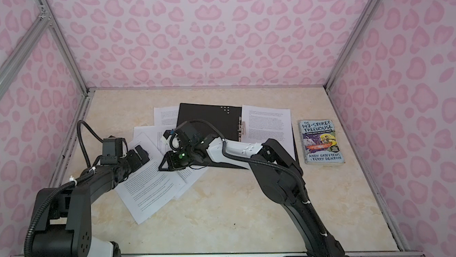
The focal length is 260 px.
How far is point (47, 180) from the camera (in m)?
0.98
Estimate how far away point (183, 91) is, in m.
1.22
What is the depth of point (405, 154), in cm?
84.3
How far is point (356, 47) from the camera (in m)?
1.06
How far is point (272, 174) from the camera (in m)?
0.58
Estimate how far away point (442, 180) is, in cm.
72.6
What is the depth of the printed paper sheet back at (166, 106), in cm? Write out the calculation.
True span ≈ 11.3 cm
Endpoints: (153, 106), (178, 106)
Apparent span = 178 − 153 = 25 px
Depth = focal length × true span / apparent span = 260 × 11.3 / 25 = 117.5 cm
